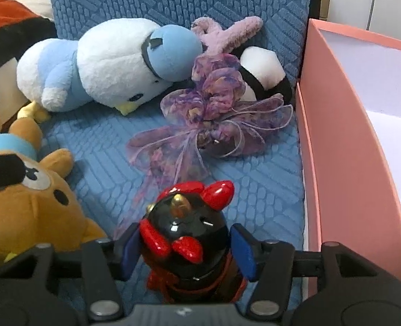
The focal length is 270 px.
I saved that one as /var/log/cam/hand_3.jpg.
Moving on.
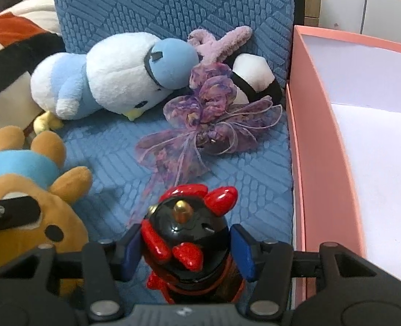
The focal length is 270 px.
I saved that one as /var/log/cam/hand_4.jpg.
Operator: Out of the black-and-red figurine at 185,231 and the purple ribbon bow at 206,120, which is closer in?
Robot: the black-and-red figurine
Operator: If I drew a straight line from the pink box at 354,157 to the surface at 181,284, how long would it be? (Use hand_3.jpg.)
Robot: 0.123 metres
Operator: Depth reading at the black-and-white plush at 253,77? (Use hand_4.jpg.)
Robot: 0.323 metres
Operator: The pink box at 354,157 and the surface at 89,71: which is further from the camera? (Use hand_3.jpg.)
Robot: the surface at 89,71
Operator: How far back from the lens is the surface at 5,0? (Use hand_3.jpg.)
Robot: 0.323 metres
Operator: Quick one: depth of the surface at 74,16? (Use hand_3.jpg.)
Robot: 0.319 metres
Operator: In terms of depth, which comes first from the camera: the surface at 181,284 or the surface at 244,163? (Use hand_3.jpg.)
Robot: the surface at 181,284
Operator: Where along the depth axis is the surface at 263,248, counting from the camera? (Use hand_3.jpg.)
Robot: 0.099 metres
